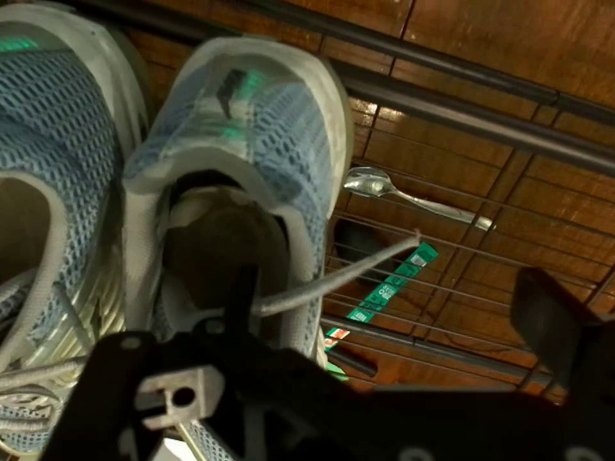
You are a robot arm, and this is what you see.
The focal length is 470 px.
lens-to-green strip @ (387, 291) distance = 0.665 meters
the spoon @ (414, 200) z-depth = 0.593 meters
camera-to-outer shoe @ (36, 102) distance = 0.157 meters
